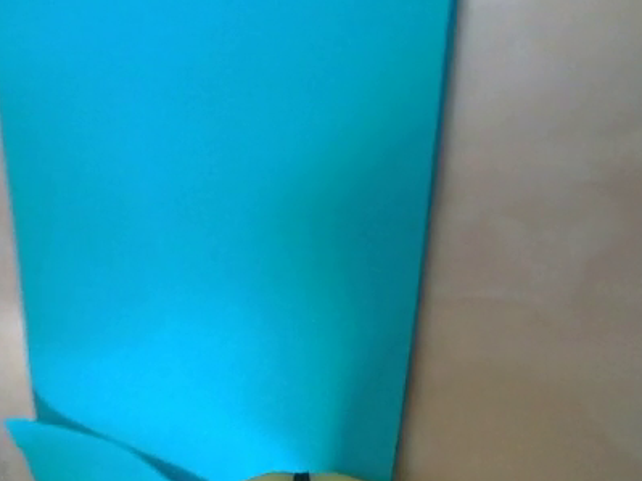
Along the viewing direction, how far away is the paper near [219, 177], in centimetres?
9.8 cm.
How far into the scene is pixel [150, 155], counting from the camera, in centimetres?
10.7 cm.
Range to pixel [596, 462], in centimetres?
7.4 cm.
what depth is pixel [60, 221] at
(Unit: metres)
0.129 m.
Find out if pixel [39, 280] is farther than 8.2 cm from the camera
Yes.
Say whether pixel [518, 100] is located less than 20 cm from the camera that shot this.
Yes.
